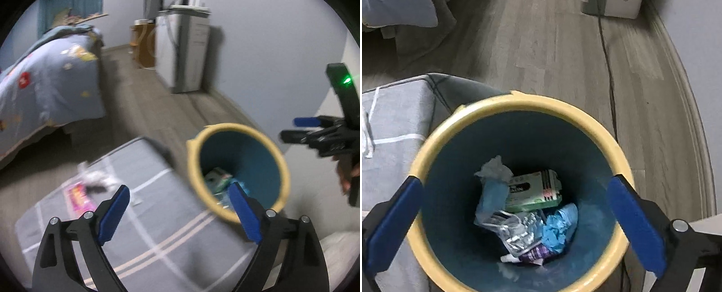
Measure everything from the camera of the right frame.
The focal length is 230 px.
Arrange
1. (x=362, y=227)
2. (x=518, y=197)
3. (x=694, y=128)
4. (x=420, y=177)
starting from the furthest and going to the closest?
(x=694, y=128) → (x=518, y=197) → (x=420, y=177) → (x=362, y=227)

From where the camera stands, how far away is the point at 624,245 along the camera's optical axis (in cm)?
21.3

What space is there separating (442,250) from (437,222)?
40 mm

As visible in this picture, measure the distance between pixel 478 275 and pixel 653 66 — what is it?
2.405ft

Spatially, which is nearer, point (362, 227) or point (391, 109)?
point (362, 227)

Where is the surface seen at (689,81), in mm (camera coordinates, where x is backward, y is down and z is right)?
(-530, -161, 422)

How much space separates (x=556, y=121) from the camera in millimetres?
293

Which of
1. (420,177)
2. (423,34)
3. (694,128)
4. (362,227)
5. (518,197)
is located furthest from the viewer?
(423,34)

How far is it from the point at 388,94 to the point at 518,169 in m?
0.281

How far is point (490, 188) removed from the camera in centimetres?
38.7

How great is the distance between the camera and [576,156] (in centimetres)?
33.8

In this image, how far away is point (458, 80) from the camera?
41.3 cm

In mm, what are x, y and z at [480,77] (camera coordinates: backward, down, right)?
(-638, -200, -178)

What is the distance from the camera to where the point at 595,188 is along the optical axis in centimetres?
32.9

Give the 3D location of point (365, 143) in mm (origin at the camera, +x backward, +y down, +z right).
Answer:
(-294, 5, -285)

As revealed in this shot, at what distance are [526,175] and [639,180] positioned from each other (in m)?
0.275

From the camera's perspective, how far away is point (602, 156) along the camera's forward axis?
0.891 feet

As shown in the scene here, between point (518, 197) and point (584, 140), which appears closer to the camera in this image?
point (584, 140)

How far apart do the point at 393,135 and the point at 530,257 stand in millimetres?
309

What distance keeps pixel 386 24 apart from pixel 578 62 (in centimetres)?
59.9

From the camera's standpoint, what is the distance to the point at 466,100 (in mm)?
457

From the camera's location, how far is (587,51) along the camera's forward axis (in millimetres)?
681

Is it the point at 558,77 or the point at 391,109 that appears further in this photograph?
the point at 558,77
